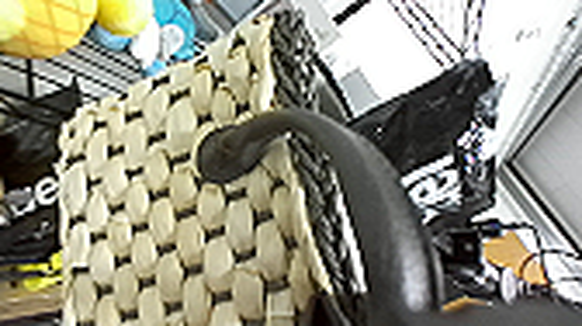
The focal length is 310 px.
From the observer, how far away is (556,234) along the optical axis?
2989mm
